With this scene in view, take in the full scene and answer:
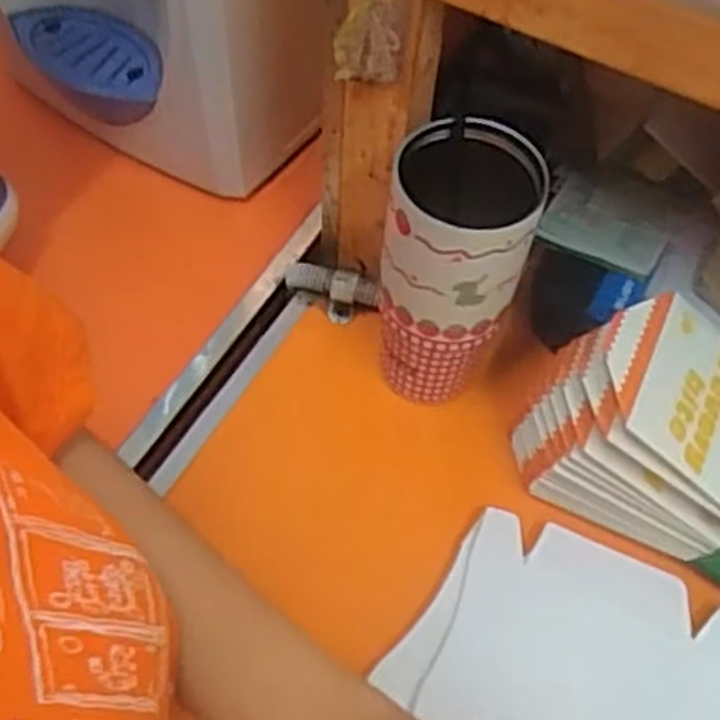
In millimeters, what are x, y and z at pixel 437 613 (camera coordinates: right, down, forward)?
(50, 163, 631)

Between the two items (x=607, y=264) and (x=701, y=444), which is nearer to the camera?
(x=701, y=444)

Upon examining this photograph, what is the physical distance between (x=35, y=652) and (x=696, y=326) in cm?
45.3

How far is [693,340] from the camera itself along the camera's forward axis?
585 mm

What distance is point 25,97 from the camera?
787 mm

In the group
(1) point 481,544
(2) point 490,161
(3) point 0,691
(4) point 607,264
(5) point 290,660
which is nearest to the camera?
(3) point 0,691

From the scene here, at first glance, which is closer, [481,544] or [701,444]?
[701,444]

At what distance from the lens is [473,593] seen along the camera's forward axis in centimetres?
62.3

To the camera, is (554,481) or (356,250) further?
(356,250)

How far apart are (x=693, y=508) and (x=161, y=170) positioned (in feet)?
1.686

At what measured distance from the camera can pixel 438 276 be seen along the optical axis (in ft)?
1.797

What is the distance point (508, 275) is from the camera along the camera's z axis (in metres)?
0.559

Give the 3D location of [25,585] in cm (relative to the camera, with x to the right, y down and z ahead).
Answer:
(-9.4, 6.3, 26.5)

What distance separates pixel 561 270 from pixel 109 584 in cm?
58.4

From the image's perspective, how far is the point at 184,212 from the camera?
0.817m

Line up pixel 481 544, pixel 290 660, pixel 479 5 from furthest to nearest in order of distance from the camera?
1. pixel 481 544
2. pixel 479 5
3. pixel 290 660

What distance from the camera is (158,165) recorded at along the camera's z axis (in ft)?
2.684

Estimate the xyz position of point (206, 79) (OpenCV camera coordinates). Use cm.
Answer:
(-12.3, -22.5, 72.0)

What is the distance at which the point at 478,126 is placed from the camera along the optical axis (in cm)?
56.0

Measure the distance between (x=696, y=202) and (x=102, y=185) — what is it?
1.652ft

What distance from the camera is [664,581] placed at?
62.5 cm

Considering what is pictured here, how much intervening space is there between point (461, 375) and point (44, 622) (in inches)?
17.12

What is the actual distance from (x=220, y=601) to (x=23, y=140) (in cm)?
58.7
